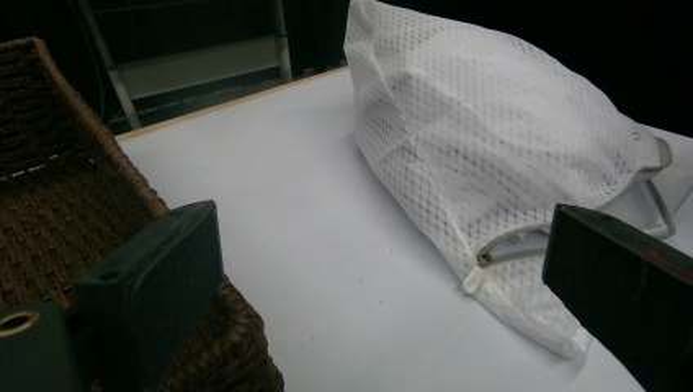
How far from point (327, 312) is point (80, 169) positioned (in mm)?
298

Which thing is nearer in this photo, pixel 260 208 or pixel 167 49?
pixel 260 208

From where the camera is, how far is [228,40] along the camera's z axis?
61.65 inches

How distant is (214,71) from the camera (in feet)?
5.238

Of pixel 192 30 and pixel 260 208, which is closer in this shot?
pixel 260 208

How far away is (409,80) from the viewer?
0.287m

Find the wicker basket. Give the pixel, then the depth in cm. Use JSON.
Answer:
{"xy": [49, 196], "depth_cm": 32.0}

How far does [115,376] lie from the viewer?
6.1 centimetres

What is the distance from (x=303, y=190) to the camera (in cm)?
33.1

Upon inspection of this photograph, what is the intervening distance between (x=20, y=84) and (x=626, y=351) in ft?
1.432

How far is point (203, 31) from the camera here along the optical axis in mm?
1498

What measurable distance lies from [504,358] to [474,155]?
0.135 m

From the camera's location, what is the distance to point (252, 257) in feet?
0.888

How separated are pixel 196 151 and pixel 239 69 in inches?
55.84

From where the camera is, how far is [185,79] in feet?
5.078

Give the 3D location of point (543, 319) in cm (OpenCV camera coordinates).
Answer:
(12.4, 7.8, 22.3)

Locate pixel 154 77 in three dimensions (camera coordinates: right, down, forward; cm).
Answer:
(-80.5, -49.8, 147.6)

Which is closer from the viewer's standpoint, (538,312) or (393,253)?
(538,312)
